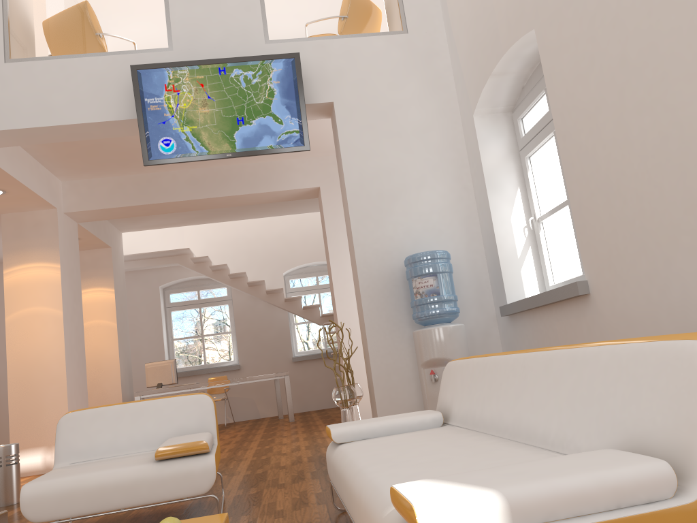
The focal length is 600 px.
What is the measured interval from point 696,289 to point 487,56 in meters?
2.67

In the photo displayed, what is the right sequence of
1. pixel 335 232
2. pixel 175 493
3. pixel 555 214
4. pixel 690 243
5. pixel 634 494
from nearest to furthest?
pixel 634 494, pixel 690 243, pixel 175 493, pixel 555 214, pixel 335 232

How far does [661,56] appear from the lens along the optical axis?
8.72 feet

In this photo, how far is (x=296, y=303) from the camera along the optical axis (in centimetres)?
1070

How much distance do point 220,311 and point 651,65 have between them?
1151 cm

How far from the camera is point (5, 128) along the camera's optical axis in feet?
16.4

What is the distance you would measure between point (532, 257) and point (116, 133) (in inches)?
148

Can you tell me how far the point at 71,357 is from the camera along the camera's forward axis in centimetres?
706

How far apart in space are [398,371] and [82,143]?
4.15 meters

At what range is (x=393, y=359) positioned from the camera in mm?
4956

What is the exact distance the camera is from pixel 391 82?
17.8 ft

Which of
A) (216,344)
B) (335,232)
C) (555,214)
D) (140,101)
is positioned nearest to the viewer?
(555,214)

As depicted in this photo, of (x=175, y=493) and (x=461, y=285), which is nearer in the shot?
(x=175, y=493)

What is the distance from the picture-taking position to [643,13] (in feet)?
9.02

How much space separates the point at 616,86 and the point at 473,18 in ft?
6.98

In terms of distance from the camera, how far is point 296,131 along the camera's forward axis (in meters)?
5.13

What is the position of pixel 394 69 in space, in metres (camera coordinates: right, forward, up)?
(0.41, 5.44, 1.73)

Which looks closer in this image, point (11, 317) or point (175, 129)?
point (175, 129)

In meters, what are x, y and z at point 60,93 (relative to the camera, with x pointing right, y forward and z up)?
(-2.44, 5.10, 1.42)

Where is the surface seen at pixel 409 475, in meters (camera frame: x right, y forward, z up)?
(0.17, 1.73, -0.61)

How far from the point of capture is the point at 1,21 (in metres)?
5.17

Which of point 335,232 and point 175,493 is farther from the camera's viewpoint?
point 335,232

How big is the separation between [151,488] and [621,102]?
300 centimetres
